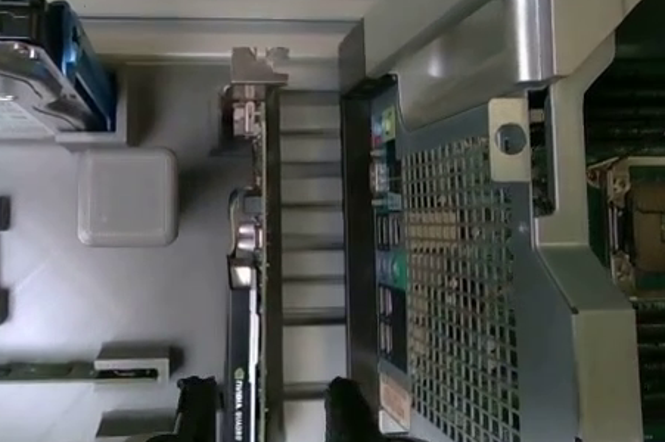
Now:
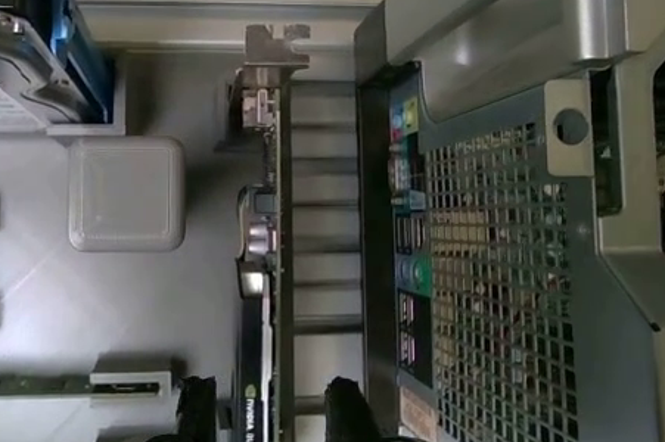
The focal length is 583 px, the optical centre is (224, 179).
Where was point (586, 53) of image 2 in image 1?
[523, 76]
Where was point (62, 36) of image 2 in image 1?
[71, 59]
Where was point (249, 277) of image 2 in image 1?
[238, 271]
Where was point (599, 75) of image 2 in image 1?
[537, 94]
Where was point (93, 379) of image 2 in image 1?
[97, 365]
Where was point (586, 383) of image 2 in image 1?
[525, 361]
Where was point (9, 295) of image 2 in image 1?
[20, 288]
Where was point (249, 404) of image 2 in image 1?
[238, 385]
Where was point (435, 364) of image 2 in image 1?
[409, 351]
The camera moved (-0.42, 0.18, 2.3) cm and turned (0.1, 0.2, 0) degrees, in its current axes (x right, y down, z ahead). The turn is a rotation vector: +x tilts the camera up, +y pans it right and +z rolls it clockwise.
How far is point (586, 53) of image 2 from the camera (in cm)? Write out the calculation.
In image 1: (523, 76)
Lens distortion: small
Without the rotation = (523, 76) rotated by (-0.1, -0.2, 0) degrees = (520, 77)
Shift in x = 520 - 586 = -66 px
Pixels from centre = 520 - 224 = 296 px
Depth = (focal length · move right - pixels from centre · move ahead) / shift = (583 · (-0.42) - 296 · 2.3) / (-66) = (-244.86 - 680.8) / (-66) = -925.66 / (-66) = 14.0 cm
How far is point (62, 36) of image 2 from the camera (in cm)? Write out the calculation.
In image 1: (71, 59)
Lens distortion: small
Without the rotation = (71, 59) rotated by (-0.1, -0.2, 0) degrees = (69, 60)
Shift in y = 60 - 36 = 24 px
Pixels from centre = 60 - 179 = -119 px
Depth = (focal length · move down - pixels from centre · move ahead) / shift = (583 · 0.18 - (-119) · 2.3) / 24 = (104.94 - (-273.7)) / 24 = 378.64 / 24 = 15.8 cm
